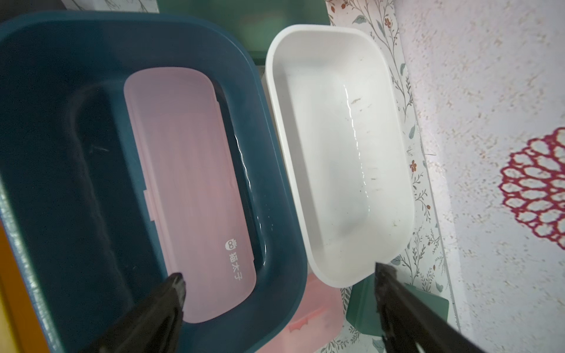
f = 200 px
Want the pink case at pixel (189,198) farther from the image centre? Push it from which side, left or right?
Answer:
Right
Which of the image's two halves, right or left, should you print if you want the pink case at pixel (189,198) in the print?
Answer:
Left
